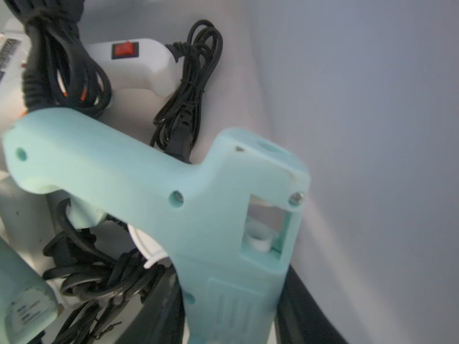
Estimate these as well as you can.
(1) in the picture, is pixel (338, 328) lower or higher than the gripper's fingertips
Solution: Pixel (338, 328) is lower in the picture.
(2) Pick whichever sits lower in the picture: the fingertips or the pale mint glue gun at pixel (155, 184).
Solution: The fingertips are lower in the picture.
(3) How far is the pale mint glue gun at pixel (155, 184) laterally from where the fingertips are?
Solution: Probably 3 centimetres left.
